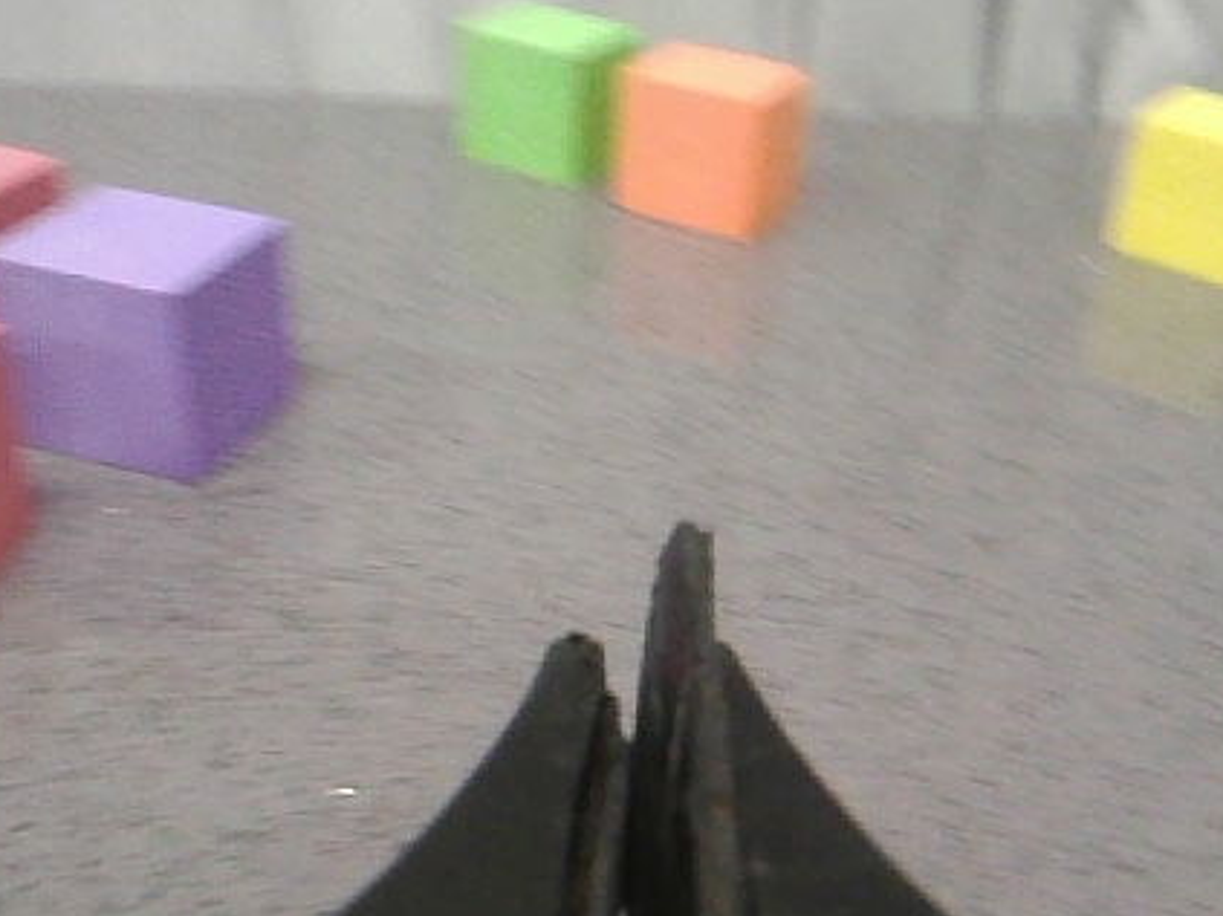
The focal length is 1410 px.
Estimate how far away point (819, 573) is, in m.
0.395
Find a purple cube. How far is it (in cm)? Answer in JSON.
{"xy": [137, 301], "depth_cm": 38.4}
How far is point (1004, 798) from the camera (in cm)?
32.4
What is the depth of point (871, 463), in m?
0.451
